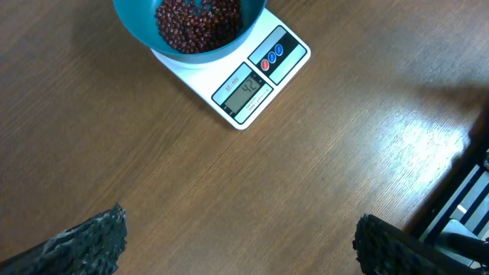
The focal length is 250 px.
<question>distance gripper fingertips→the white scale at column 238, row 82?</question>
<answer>26.1 cm</answer>
